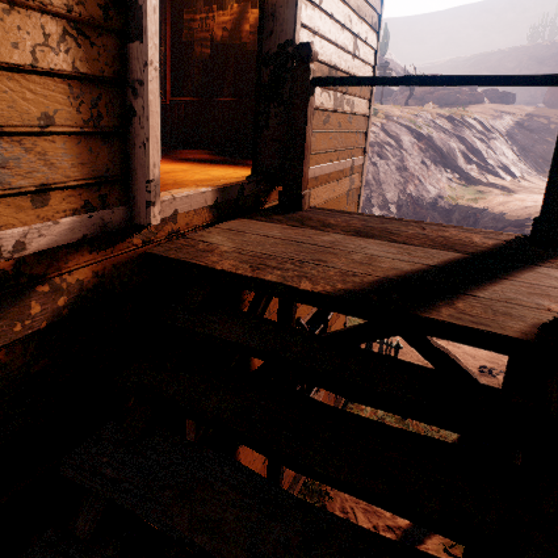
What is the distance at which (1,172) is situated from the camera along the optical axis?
1336 mm

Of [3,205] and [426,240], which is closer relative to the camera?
[3,205]

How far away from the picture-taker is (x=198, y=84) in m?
6.75

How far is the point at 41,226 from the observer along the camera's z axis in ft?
4.99

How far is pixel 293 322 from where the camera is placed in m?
3.59

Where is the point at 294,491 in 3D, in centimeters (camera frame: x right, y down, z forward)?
(16, 263, 565)

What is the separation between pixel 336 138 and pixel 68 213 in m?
3.73

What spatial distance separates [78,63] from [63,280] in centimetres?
88

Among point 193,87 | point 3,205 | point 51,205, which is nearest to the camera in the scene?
point 3,205

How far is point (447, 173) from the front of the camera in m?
26.4

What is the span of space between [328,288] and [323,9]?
3.13 metres

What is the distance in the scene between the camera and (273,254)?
210 centimetres

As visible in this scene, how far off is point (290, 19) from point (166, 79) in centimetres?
473

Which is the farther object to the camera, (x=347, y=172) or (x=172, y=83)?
(x=172, y=83)

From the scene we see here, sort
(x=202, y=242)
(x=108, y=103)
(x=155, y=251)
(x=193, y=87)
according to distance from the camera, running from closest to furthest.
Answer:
(x=108, y=103)
(x=155, y=251)
(x=202, y=242)
(x=193, y=87)

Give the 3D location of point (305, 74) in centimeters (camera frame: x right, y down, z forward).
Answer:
(18, -143, 282)

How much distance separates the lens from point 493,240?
2649 mm

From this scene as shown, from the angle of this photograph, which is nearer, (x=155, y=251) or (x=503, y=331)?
(x=503, y=331)

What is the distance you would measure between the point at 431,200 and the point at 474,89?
28146 millimetres

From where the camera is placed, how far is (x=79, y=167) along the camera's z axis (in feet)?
5.33

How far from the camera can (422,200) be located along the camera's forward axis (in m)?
24.2

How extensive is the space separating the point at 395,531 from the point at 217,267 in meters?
6.16

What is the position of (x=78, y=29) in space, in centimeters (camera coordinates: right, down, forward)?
(-78, -97, 147)
